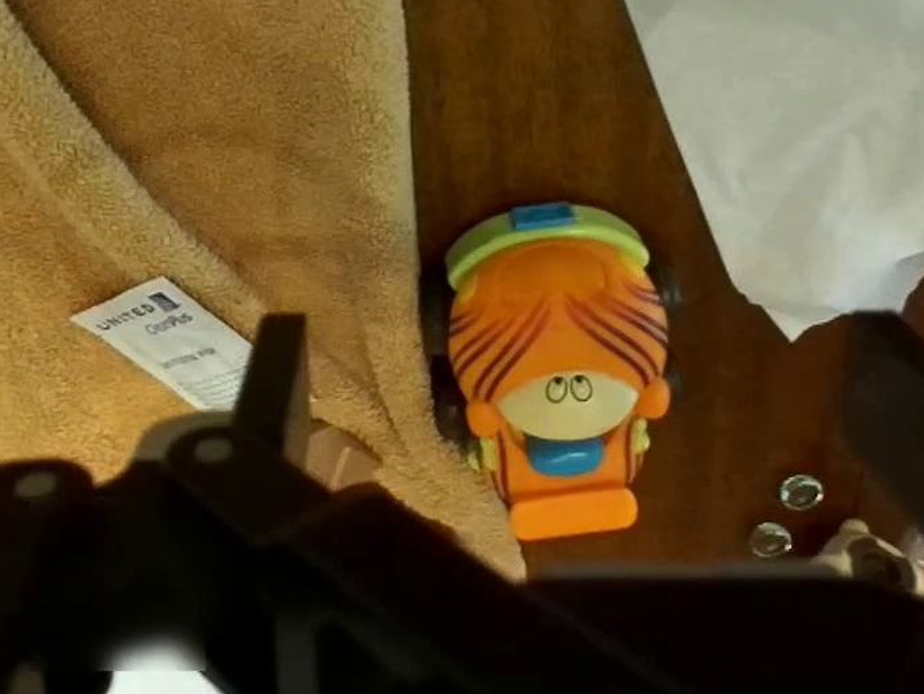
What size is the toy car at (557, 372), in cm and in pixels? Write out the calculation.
True size ≈ 12.3 cm
Edges: (536, 204), (577, 533)
Apparent size = sqrt((577 - 536)^2 + (533 - 204)^2) = 332 px
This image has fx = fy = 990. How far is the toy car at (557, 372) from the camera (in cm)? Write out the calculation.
Distance = focal length * true size / apparent size = 990 * 12.3 / 332 = 36.7 cm
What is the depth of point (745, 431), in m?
0.43
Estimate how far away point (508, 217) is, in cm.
36.3
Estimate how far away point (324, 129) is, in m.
0.34
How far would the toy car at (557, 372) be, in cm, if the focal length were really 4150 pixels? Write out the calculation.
Distance = focal length * true size / apparent size = 4150 * 12.3 / 332 = 153.8 cm
